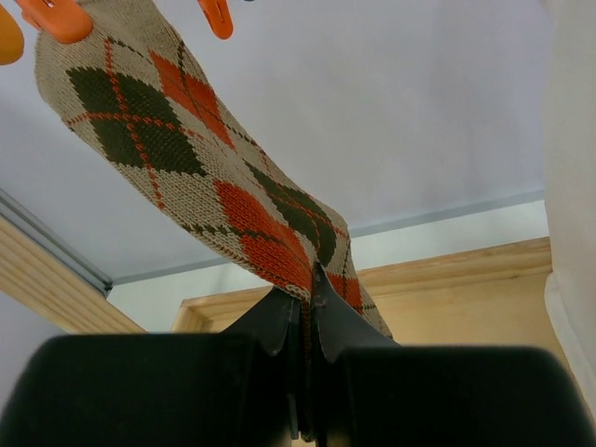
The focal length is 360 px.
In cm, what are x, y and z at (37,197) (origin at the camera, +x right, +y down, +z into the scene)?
(-49.0, -4.8, 66.5)

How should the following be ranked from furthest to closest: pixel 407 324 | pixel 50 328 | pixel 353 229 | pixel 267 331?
pixel 50 328, pixel 353 229, pixel 407 324, pixel 267 331

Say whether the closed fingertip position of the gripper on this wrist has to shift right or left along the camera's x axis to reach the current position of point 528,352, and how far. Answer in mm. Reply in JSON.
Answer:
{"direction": "right", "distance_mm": 20}

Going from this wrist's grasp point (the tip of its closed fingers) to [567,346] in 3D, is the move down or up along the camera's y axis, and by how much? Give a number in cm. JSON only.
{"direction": "down", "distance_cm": 10.2}

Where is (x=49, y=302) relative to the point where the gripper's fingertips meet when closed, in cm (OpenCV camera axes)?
(-25.0, 5.8, 20.4)

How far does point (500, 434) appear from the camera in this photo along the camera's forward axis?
0.095ft

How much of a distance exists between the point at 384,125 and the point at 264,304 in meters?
0.44

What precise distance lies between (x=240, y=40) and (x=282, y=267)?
41.2cm

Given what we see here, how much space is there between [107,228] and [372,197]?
0.51 metres

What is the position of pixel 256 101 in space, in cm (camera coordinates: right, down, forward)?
(-6.2, -16.4, 48.8)

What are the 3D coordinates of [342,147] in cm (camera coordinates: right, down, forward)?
(5.6, -11.0, 52.2)

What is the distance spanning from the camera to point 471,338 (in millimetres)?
402

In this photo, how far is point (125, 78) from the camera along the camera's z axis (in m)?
0.09

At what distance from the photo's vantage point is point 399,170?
1.763 ft

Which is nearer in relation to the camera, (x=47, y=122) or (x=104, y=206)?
(x=47, y=122)

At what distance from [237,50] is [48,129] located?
0.34 meters

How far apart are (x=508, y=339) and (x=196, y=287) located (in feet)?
1.65

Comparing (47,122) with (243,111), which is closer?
(243,111)

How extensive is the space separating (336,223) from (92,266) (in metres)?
0.81

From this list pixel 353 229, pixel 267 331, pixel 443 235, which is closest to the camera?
pixel 267 331

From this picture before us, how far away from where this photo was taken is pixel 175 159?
0.09 m

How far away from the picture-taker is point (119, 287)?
0.77 metres

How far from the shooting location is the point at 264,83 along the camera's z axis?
468 millimetres

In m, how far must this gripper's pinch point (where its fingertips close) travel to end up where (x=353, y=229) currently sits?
0.48

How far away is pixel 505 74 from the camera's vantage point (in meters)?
0.43

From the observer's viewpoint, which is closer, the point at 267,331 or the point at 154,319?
the point at 267,331

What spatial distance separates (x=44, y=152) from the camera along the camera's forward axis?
1.930 feet
